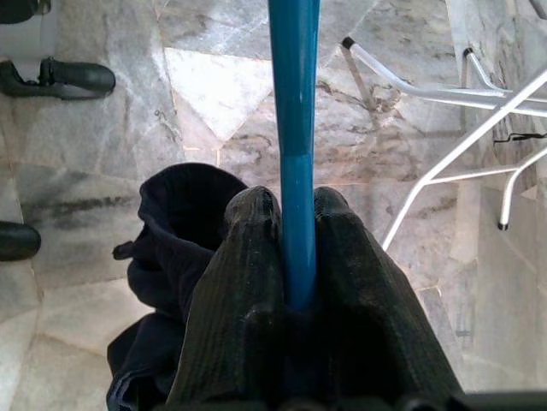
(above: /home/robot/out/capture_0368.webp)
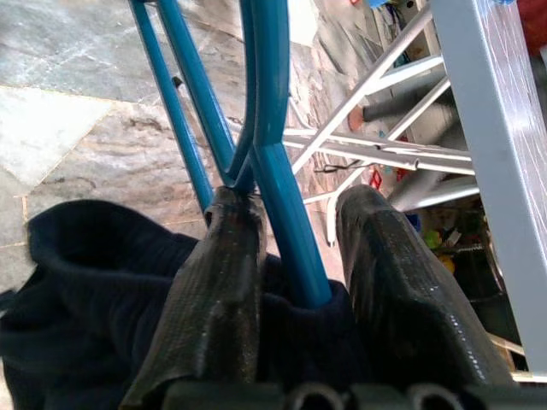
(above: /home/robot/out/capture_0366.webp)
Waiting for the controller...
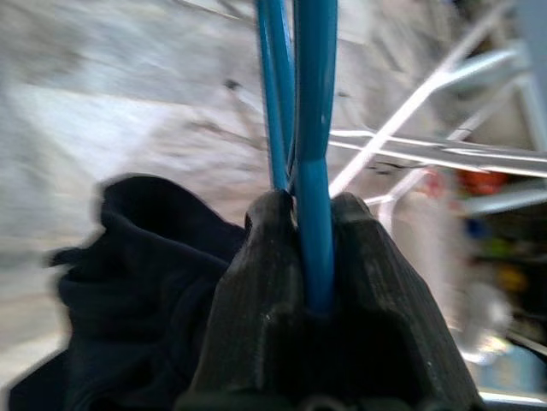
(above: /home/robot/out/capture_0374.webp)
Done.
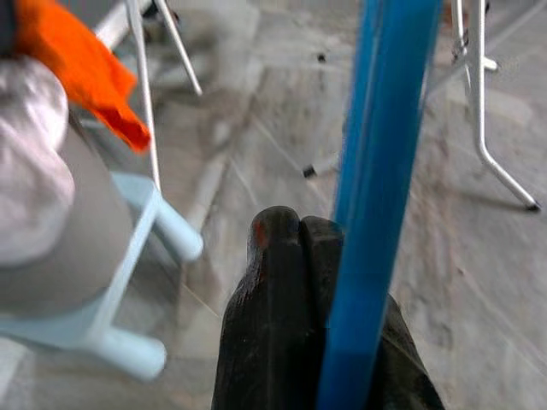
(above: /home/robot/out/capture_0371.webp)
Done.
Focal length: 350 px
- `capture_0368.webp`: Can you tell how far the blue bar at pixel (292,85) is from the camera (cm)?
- The camera depth at the blue bar at pixel (292,85) is 6.4 centimeters.
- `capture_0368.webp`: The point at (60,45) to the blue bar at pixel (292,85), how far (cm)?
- The distance of the point at (60,45) from the blue bar at pixel (292,85) is about 77.9 centimeters.
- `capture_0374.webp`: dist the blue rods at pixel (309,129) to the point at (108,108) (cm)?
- Straight-line distance, the blue rods at pixel (309,129) to the point at (108,108): 85.5 centimeters.
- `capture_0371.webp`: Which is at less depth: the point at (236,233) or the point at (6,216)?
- The point at (236,233) and the point at (6,216) differ in depth, and the closer of them is the point at (6,216).
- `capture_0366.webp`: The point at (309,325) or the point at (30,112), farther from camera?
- Between the point at (309,325) and the point at (30,112), the one lying at greater depth is the point at (30,112).
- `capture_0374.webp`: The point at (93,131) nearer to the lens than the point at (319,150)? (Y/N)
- N
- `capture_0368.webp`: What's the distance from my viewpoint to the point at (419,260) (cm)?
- Seen from the camera, the point at (419,260) lies at a depth of 98.0 centimeters.
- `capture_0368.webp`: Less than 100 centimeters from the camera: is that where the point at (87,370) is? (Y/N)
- Y
